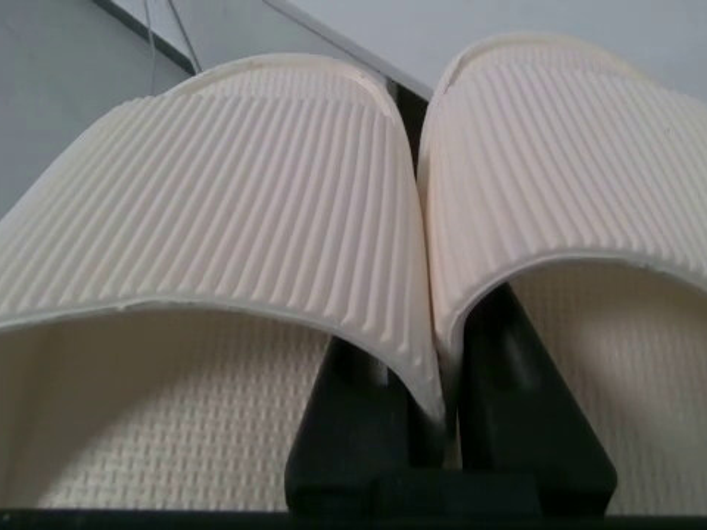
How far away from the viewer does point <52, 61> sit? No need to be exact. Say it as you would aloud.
one hundred sixty-one centimetres
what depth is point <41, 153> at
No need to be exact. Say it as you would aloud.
one hundred forty-three centimetres
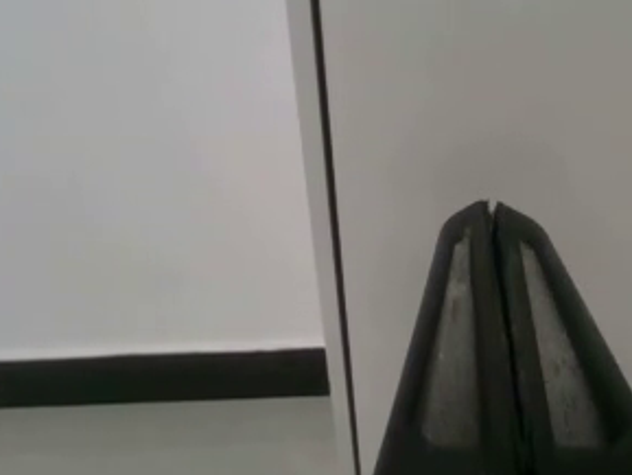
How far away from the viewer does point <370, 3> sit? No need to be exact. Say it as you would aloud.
twenty-eight centimetres
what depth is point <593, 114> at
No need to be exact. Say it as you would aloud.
thirty-one centimetres
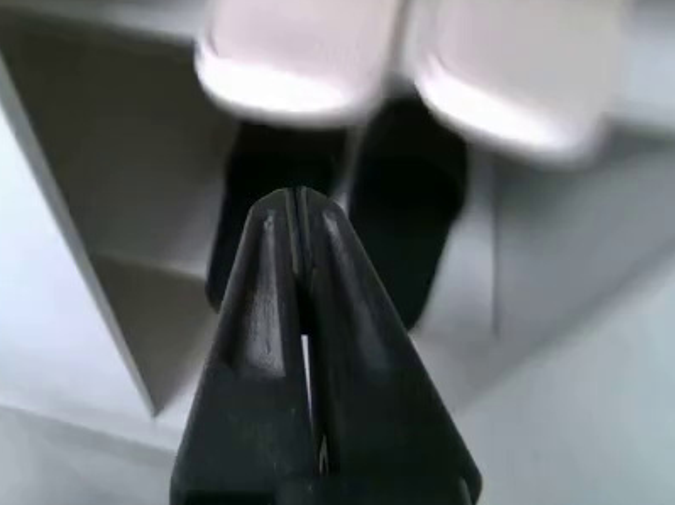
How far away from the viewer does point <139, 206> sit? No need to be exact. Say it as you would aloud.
forty-six centimetres
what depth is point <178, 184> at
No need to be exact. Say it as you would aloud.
forty-seven centimetres
